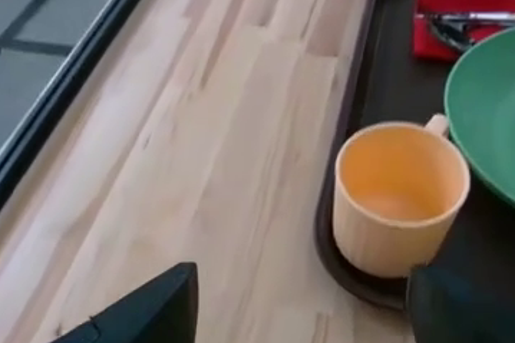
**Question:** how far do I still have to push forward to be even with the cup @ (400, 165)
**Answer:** About 24.4 cm, forward only.

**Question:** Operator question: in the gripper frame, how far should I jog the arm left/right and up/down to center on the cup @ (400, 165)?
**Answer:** The gripper should go 8.8 cm right and 3.4 cm down.

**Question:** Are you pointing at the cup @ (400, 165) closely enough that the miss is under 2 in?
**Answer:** no

